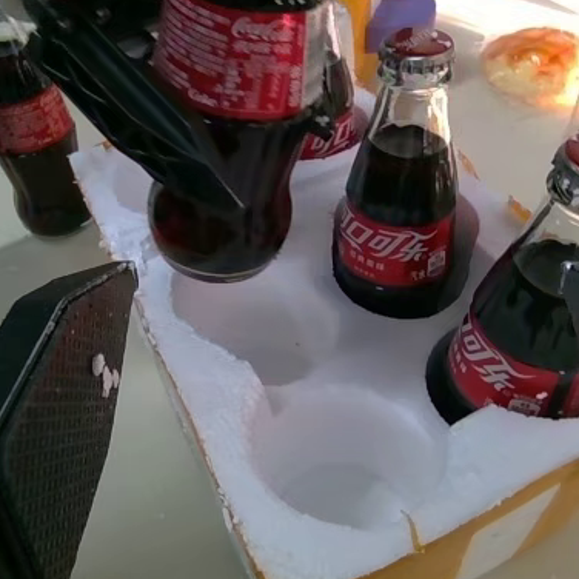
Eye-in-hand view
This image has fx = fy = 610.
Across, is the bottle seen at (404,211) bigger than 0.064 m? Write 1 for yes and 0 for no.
0
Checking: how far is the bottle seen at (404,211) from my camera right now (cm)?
The range from the camera to the bottle seen at (404,211) is 25.2 cm.
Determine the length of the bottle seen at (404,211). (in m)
At full length, the bottle seen at (404,211) measures close to 0.125 m.
